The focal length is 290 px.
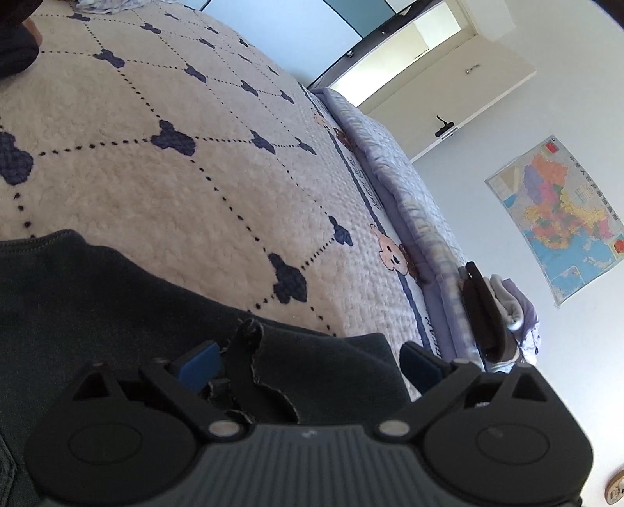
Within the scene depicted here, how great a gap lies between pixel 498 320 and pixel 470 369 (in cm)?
52.6

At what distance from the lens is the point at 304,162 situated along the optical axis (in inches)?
22.71

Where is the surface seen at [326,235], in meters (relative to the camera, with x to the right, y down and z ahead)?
(0.027, -0.062, 0.459)

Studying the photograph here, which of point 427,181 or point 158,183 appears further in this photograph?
point 427,181

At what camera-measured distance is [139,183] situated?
0.22 metres

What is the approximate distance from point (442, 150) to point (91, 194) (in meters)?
2.42

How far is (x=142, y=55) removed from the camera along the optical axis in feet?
1.11

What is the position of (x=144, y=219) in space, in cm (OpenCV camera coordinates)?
(-13.6, -4.6, 21.2)

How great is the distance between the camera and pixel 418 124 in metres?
2.07

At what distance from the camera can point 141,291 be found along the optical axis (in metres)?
0.15

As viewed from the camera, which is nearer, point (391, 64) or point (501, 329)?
point (501, 329)

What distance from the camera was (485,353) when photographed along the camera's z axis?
0.50 metres

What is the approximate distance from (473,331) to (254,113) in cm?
65.2

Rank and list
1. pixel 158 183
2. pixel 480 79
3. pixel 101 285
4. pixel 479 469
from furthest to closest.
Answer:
pixel 480 79, pixel 158 183, pixel 101 285, pixel 479 469

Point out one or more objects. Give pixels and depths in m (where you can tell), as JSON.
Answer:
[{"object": "folded lilac quilt", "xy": [394, 163]}, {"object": "dark denim", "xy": [117, 304], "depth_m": 0.138}, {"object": "map", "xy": [562, 218]}, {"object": "cream patterned bedspread", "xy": [164, 183], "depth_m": 0.249}]

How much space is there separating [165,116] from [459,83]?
255.4 cm

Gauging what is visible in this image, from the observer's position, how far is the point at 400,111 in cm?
222.7

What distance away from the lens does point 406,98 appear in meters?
2.19
